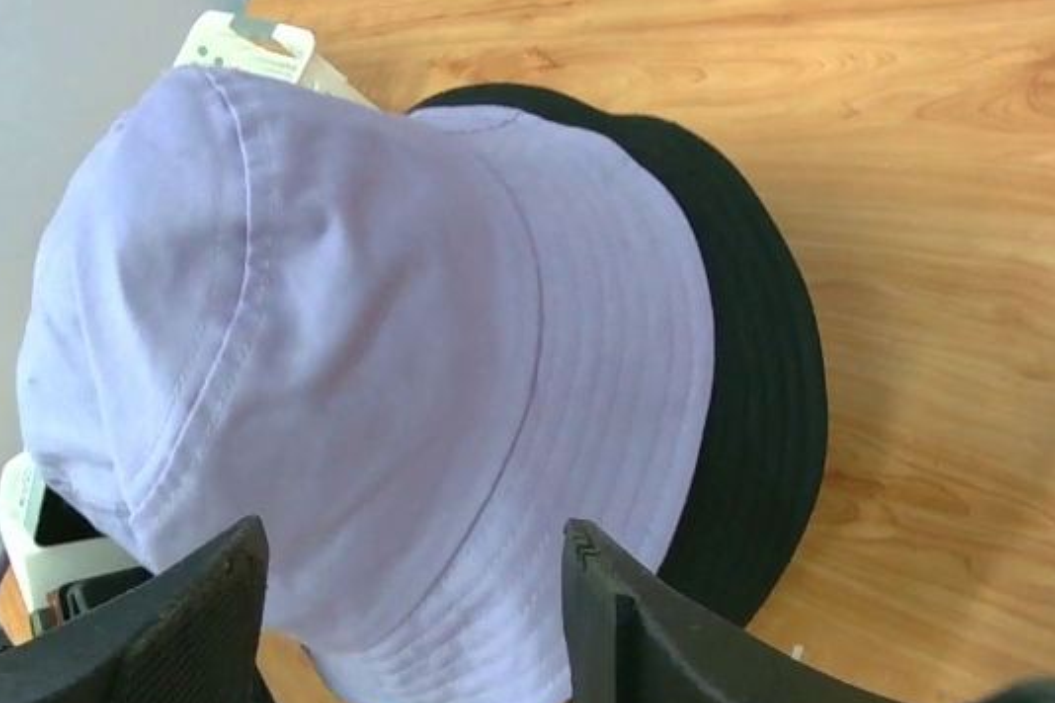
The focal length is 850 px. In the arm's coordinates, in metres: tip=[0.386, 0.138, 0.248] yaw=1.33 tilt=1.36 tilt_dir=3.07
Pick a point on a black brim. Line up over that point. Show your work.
Black brim: at (757, 476)
Spot straight below the gripper: (833, 686)
Offset right in the picture ≈ 0.018 m (measured in the arm's xy plane; from this camera angle, the point appears left of the landing spot)
Offset up in the picture ≈ 0.048 m
Picture right, in the arm's axes = (cos(yaw), sin(yaw)) = (cos(1.33), sin(1.33)) = (0.238, 0.971)
Picture up, in the arm's axes = (-sin(yaw), cos(yaw)) = (-0.971, 0.238)
Move = offset right × picture right + offset up × picture up = 0.018 × (0.238, 0.971) + 0.048 × (-0.971, 0.238) = (-0.042, 0.029) m
New position = tip + move = (0.386, 0.138) + (-0.042, 0.029) = (0.344, 0.167) m
Length of the move = √((-0.042)² + 0.029²) = 0.051 m
Lined up before the move (within 0.02 m)? 0.051 ≥ 0.02, so no
